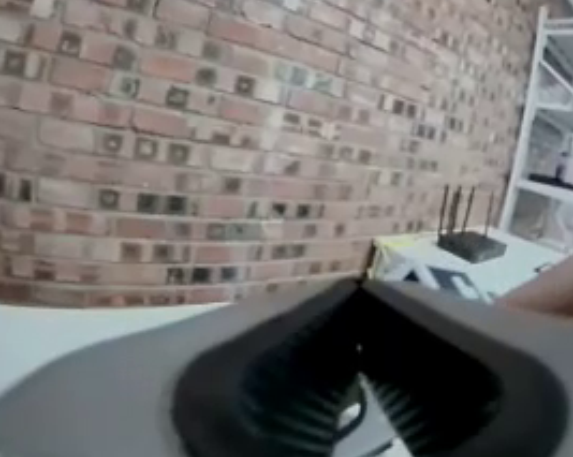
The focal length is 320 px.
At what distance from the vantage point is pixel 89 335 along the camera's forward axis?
1.449 feet

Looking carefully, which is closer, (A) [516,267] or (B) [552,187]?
(A) [516,267]

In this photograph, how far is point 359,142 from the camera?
93.0cm

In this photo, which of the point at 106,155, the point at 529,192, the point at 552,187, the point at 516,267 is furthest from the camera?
the point at 529,192

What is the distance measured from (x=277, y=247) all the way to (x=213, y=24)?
605mm

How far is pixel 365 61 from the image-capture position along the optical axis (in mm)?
831

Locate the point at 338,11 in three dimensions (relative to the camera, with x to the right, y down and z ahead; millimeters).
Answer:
(128, -579, 729)

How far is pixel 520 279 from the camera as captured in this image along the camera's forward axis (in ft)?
2.890

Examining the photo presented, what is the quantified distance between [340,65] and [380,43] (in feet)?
0.569

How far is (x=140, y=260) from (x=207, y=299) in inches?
8.12

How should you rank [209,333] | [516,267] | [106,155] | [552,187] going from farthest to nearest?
1. [552,187]
2. [516,267]
3. [106,155]
4. [209,333]

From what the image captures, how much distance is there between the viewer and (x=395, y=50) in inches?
33.91

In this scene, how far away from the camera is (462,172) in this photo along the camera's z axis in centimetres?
124.3

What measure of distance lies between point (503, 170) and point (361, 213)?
37.80 inches

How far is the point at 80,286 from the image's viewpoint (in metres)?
0.733

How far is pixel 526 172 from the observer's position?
1543 mm

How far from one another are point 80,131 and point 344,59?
68.2cm

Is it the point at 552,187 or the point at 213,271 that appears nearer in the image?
the point at 213,271

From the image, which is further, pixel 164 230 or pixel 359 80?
pixel 359 80

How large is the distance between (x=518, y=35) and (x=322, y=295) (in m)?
1.801

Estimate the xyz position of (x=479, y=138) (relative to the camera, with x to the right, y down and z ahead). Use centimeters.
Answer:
(84.8, -35.8, 122.7)

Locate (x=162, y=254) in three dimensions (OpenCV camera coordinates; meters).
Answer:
(-0.296, 0.069, 0.792)

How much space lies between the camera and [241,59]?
683 millimetres
